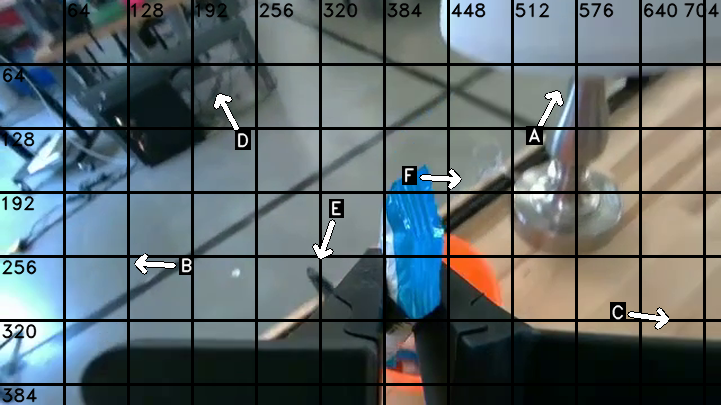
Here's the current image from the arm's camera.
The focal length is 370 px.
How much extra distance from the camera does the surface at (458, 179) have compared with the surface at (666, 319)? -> 4.8 feet.
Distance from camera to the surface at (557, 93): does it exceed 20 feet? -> No.
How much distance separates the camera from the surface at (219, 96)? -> 10.9 feet.
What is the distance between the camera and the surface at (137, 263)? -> 6.8 feet.
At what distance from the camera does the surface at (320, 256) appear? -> 5.7 feet.
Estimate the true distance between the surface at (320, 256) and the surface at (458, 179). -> 2.6 feet.
